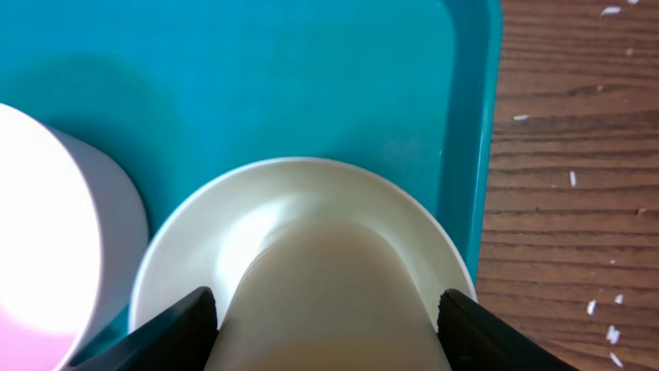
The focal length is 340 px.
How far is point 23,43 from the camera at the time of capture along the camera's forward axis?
17.9 cm

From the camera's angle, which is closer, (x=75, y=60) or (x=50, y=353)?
(x=50, y=353)

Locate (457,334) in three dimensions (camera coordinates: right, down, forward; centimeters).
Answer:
(3.2, 3.7, 8.1)

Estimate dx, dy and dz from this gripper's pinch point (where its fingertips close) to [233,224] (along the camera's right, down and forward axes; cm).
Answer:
(-3.8, -1.8, 4.3)

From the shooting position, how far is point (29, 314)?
0.165 metres

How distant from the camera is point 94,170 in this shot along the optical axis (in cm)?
13.4

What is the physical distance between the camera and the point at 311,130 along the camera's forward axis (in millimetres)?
162

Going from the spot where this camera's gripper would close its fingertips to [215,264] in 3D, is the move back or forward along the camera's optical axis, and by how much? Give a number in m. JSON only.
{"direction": "forward", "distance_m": 0.045}

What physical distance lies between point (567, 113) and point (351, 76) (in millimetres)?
102

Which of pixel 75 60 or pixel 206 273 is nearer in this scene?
pixel 206 273

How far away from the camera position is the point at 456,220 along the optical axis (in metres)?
0.147

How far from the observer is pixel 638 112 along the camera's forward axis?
15.0 cm

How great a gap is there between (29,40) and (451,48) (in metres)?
0.220

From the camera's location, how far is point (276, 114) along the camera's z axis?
0.164 metres

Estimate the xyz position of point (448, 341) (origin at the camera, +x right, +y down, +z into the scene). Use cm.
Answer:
(3.2, 4.2, 8.8)

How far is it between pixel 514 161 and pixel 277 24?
131mm

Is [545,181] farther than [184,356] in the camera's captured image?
Yes

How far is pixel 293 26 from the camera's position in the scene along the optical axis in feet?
0.536

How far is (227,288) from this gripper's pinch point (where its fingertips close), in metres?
0.066

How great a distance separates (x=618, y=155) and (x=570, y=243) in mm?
45

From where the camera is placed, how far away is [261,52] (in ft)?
0.542

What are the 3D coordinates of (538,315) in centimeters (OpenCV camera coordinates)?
(9.7, 6.0, 15.2)

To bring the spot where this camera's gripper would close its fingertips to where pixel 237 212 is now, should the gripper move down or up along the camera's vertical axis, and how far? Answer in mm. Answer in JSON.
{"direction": "up", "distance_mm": 23}

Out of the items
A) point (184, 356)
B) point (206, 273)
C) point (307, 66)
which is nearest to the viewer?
point (184, 356)

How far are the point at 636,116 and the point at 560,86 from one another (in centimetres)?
3.5

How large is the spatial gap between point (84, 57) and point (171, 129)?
0.063 m

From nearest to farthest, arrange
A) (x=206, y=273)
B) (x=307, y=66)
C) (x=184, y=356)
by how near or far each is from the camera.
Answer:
(x=184, y=356) < (x=206, y=273) < (x=307, y=66)
